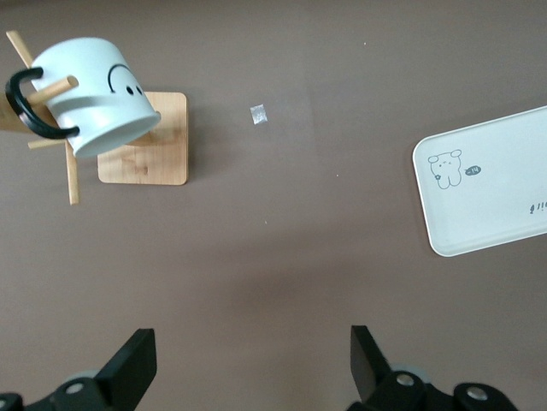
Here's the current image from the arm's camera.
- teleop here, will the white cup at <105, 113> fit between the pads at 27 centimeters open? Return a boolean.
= true
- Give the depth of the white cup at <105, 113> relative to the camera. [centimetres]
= 31.8
